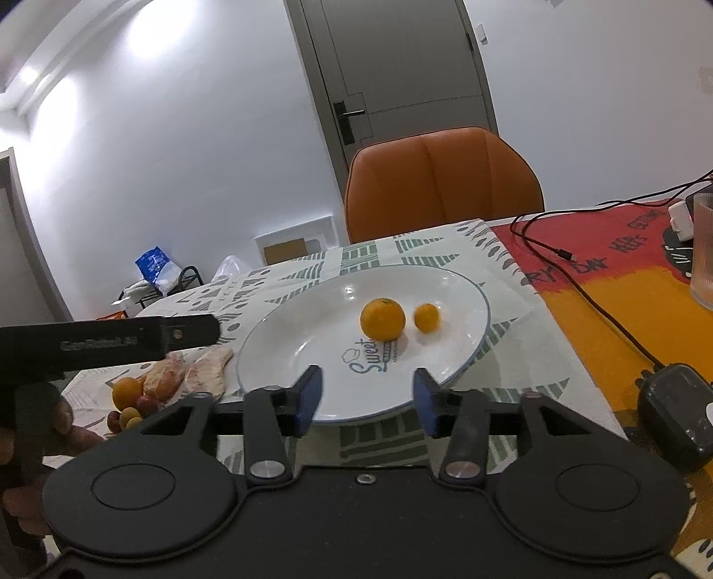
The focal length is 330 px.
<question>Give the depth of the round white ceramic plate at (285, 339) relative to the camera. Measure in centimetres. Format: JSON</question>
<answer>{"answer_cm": 30}</answer>
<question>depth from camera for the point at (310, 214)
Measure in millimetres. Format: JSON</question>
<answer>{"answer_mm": 1729}</answer>
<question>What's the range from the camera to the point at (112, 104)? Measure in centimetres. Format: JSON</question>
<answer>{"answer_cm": 137}</answer>
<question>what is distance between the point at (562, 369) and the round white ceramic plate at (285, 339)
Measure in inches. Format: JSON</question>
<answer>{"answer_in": 9}</answer>
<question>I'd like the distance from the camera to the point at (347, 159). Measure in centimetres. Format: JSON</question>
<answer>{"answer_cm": 160}</answer>
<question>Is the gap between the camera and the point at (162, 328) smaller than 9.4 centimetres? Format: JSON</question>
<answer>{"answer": false}</answer>
